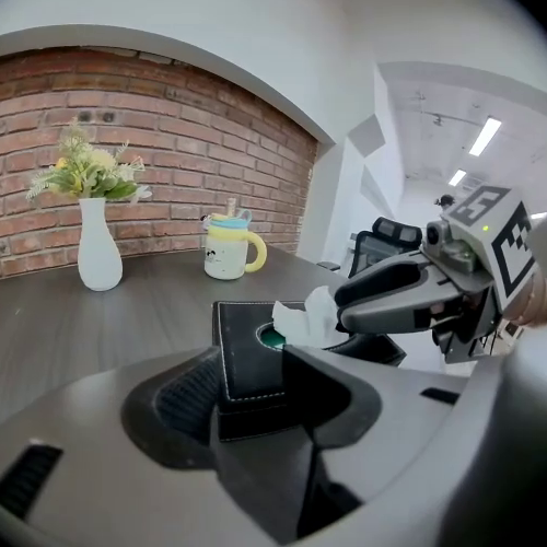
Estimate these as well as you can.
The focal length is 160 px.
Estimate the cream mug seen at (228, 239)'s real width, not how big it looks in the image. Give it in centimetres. Approximately 15.4 centimetres.
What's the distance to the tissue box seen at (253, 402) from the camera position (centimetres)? I'd say 9.3 centimetres.
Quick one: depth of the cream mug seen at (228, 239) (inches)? Around 16.1 inches.
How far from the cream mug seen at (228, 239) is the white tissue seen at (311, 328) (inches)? approx 12.2 inches
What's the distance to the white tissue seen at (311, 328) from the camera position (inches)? That's 6.3 inches.
